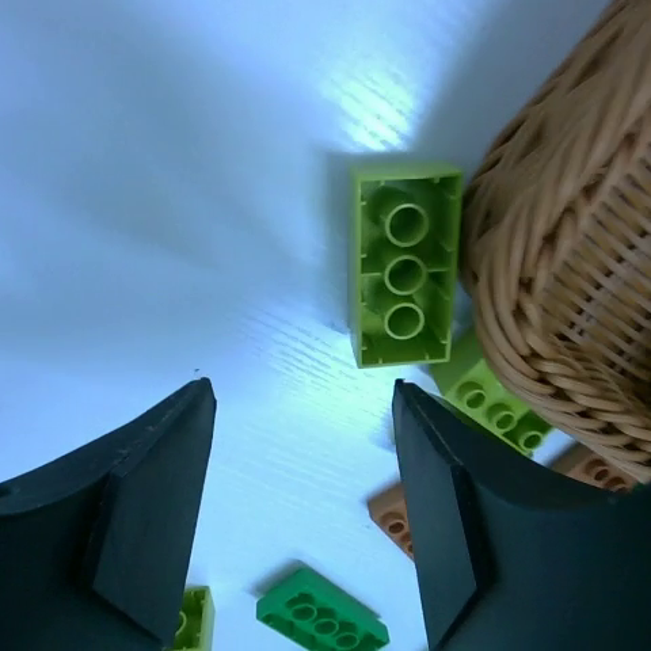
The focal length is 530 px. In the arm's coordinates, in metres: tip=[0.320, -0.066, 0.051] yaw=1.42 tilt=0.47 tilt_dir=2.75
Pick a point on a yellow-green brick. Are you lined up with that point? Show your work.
Yellow-green brick: pixel (402, 265)
Spot straight below the gripper: (289, 322)
Error right in the picture ≈ 0.036 m
Error up in the picture ≈ 0.026 m
Picture right, in the arm's axes = (cos(yaw), sin(yaw)) = (cos(1.42), sin(1.42)) = (0.150, 0.989)
Picture up, in the arm's axes = (-sin(yaw), cos(yaw)) = (-0.989, 0.150)
Move = error right * picture right + error up * picture up = 0.036 * (0.150, 0.989) + 0.026 * (-0.989, 0.150) = (-0.020, 0.040) m
Target = tip + move = (0.320, -0.066) + (-0.020, 0.040) = (0.300, -0.026) m
Distance to move = sqrt((-0.020)^2 + 0.040^2) = 0.045 m
Lined up (within 0.02 m)? 0.045 >= 0.02, so no
